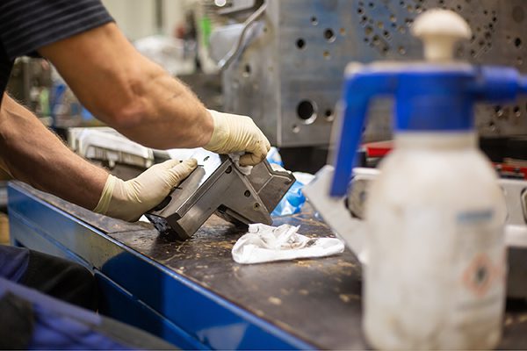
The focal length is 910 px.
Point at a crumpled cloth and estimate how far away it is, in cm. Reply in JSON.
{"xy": [281, 245], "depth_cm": 127.8}
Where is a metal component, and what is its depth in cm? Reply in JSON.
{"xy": [221, 196], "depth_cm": 140.3}
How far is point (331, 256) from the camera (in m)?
1.27
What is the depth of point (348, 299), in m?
1.10
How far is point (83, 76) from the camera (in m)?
1.18
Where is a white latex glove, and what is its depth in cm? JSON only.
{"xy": [142, 189], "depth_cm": 143.1}
